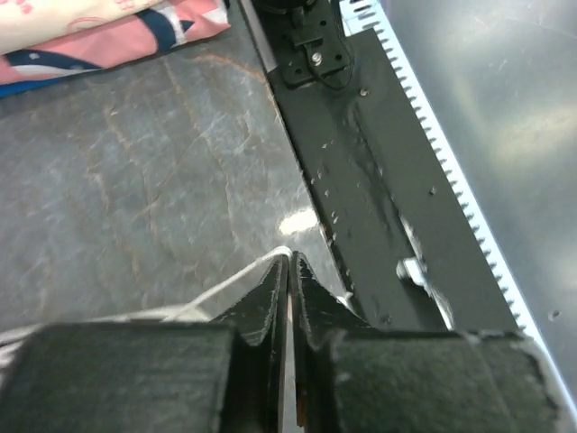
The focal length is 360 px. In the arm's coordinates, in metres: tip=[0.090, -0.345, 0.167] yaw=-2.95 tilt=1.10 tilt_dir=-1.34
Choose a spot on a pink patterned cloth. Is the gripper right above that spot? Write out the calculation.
Pink patterned cloth: pixel (173, 23)
Where the gripper would land: (308, 279)
Offset right in the image: about -0.115 m
Offset up in the image: about 0.225 m
Image right, in the arm's axes = (cos(yaw), sin(yaw)) = (cos(-2.95), sin(-2.95)) = (-0.982, -0.190)
Image up, in the arm's axes = (-sin(yaw), cos(yaw)) = (0.190, -0.982)
Move = offset right * image right + offset up * image up = -0.115 * (-0.982, -0.190) + 0.225 * (0.190, -0.982) = (0.156, -0.199) m
Target = tip + move = (0.090, -0.345) + (0.156, -0.199) = (0.246, -0.544) m
Length of the move = sqrt(0.156^2 + (-0.199)^2) = 0.253 m
Lined up (within 0.02 m)? 0.253 >= 0.02, so no
